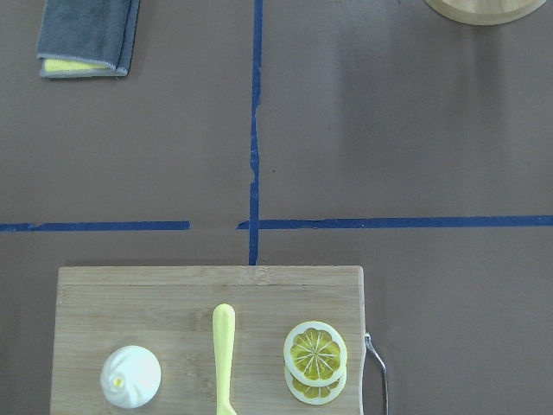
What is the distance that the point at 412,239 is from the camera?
0.395 m

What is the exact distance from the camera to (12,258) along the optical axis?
1.548 feet

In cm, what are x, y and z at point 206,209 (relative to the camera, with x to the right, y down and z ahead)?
(-7.8, 0.4, 43.7)

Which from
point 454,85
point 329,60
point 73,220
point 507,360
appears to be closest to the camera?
point 507,360

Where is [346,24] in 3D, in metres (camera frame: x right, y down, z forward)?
(0.076, -0.198, 0.435)

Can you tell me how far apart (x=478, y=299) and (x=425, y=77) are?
227mm

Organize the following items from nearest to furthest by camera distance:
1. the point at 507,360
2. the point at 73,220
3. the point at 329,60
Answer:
the point at 507,360 < the point at 329,60 < the point at 73,220

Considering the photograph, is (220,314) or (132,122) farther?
(132,122)

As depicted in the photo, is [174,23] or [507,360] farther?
[174,23]

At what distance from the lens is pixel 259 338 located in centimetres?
39.2

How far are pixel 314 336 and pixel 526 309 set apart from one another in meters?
0.198

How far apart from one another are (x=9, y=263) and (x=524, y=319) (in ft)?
1.827

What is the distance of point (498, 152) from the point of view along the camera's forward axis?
391 millimetres

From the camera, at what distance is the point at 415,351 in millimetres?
382

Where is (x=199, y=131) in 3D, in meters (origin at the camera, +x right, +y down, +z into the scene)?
(-0.088, -0.084, 0.450)

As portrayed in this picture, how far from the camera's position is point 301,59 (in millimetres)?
440

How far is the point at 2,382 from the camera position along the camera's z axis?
1.485 ft

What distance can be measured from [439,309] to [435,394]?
79mm

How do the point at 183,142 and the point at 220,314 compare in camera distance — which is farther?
the point at 183,142

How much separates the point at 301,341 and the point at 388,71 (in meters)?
0.289

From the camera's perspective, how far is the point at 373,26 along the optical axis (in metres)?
0.430

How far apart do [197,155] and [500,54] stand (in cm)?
33.2

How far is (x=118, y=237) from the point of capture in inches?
17.77
